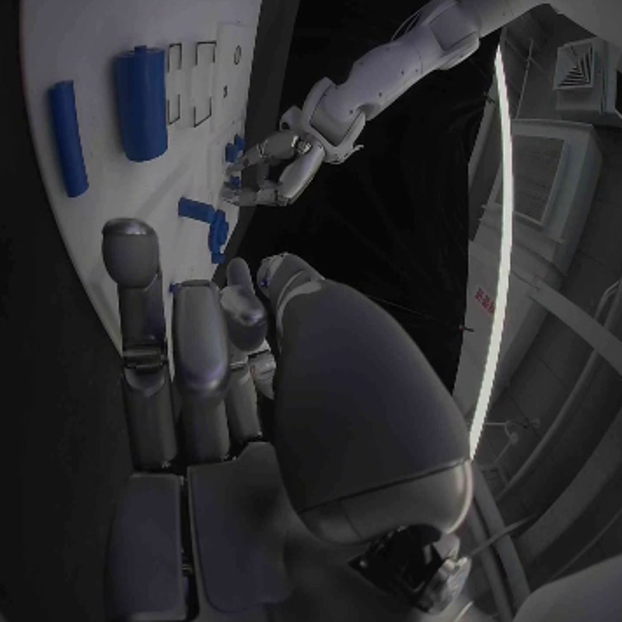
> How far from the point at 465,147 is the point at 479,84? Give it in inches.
16.0
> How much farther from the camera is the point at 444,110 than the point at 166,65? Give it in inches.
34.6
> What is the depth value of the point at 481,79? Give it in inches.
38.5
